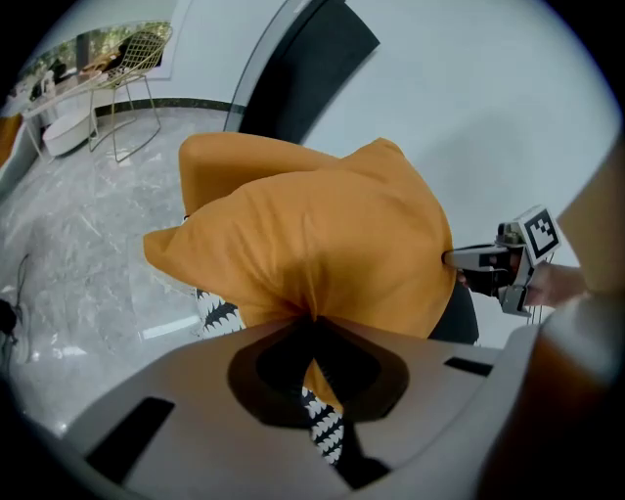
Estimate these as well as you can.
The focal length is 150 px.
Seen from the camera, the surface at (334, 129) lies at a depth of 24.7 inches.
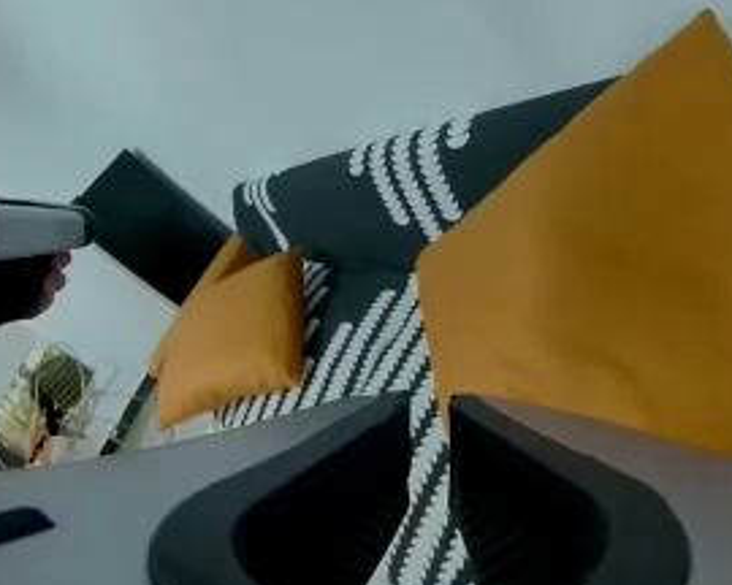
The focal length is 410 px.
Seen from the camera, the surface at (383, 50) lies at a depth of 21.3 inches.
